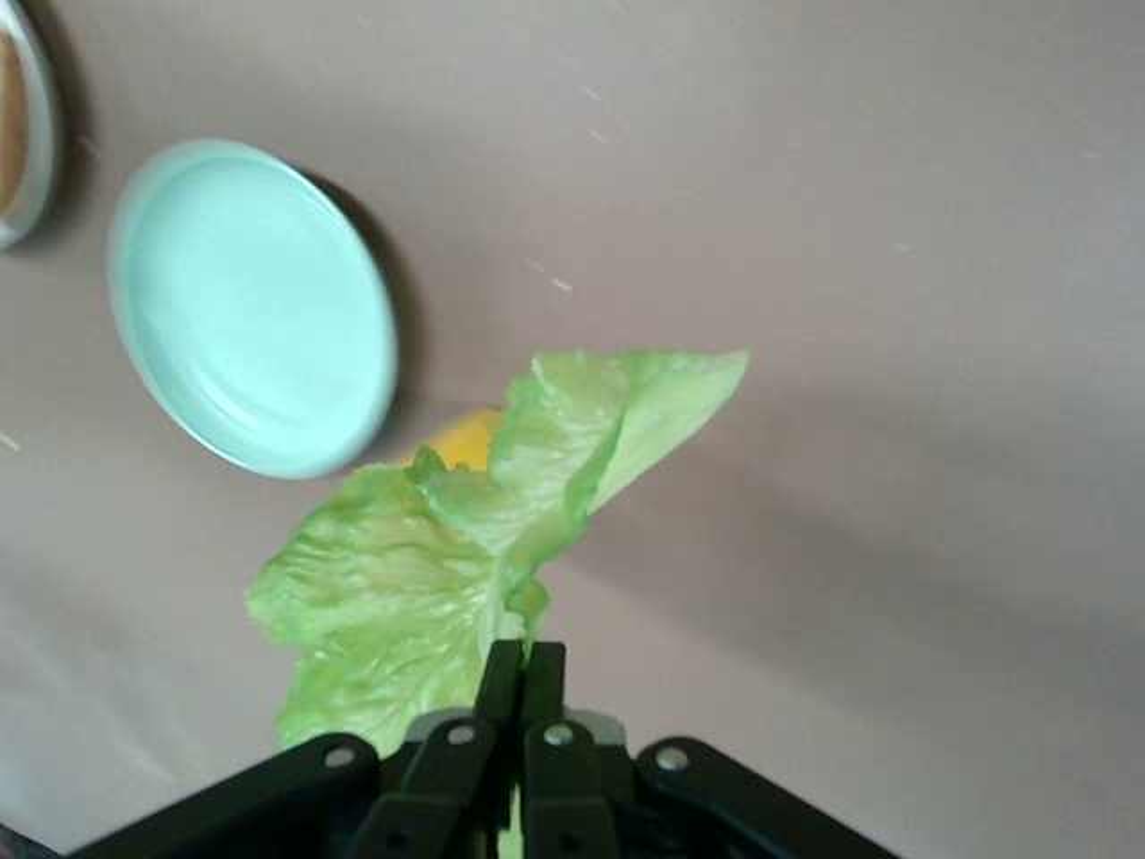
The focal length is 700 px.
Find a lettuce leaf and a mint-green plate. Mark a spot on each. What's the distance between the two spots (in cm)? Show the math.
Lettuce leaf: at (407, 573), depth ~ 16.2 cm
Mint-green plate: at (253, 305), depth ~ 43.5 cm
Gap in the image plane ~ 20.0 cm
Depth gap = 43.5 - 16.2 = 27.3 cm
Distance = sqrt(gap in the image plane**2 + depth gap**2) = sqrt(20.0**2 + 27.3**2) = 33.8 cm
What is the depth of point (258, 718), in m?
0.574
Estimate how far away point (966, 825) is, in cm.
40.0
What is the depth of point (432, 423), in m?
0.427
